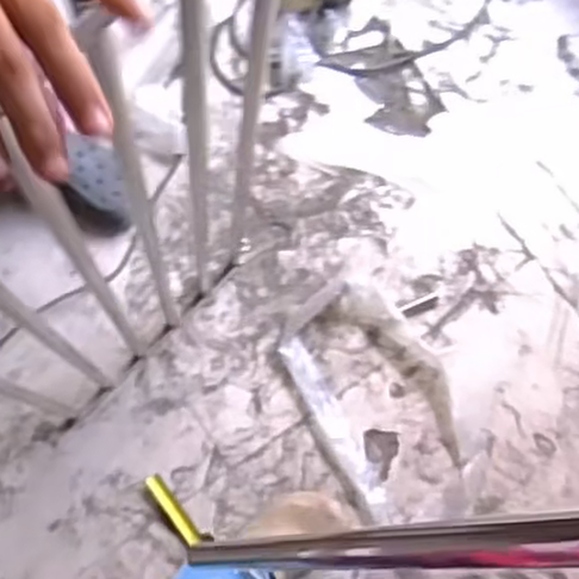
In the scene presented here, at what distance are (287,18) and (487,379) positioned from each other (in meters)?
0.67

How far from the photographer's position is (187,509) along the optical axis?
1.31 m

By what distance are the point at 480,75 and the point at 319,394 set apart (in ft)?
2.01

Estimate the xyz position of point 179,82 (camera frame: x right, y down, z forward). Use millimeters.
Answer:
(-191, -356, 1464)

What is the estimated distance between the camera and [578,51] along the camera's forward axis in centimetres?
151.4

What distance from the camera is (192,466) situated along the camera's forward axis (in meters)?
1.33

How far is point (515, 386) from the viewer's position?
4.596ft

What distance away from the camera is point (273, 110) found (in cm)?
145.0

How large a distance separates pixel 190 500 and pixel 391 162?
0.64 meters

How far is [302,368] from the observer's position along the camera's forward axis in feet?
4.51

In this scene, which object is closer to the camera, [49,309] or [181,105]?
[49,309]

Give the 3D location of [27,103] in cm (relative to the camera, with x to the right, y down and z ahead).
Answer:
(-11.3, -8.0, 35.9)

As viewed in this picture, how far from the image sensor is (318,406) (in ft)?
4.48

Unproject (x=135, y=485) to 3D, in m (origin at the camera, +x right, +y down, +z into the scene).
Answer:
(-0.241, 0.305, 1.322)

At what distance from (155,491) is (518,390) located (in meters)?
0.59

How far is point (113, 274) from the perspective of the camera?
1.37 m

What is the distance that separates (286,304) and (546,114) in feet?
1.79

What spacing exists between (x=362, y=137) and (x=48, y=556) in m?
0.84

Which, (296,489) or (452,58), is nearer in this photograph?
(296,489)

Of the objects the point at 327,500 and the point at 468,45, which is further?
the point at 468,45

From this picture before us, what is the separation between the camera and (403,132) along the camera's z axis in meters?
1.48
